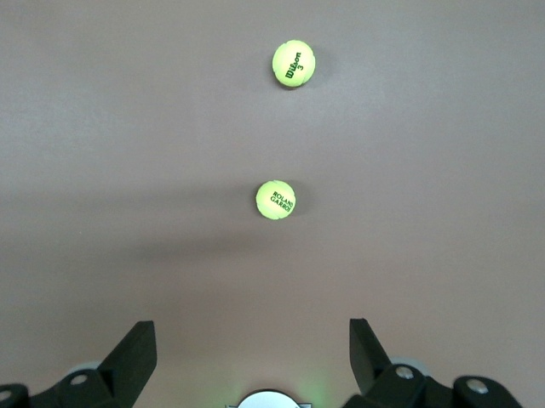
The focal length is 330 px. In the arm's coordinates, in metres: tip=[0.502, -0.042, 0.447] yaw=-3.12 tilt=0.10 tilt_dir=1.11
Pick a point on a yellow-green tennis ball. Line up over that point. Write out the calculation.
Yellow-green tennis ball: pixel (275, 199)
Where the gripper would land: (276, 192)
Gap right in the picture ~ -0.002 m
Gap up in the picture ~ -0.012 m
Picture right, in the arm's axes = (cos(yaw), sin(yaw)) = (cos(-3.12), sin(-3.12)) = (-1.000, -0.022)
Picture up, in the arm's axes = (-sin(yaw), cos(yaw)) = (0.022, -1.000)
Move = gap right * picture right + gap up * picture up = -0.002 * (-1.000, -0.022) + (-0.012) * (0.022, -1.000) = (0.002, 0.012) m
Goal = tip + move = (0.502, -0.042) + (0.002, 0.012) = (0.504, -0.030) m
Distance to move = sqrt(0.002**2 + 0.012**2) = 0.012 m
Lined up already (within 0.02 m)? 0.012 < 0.02, so yes
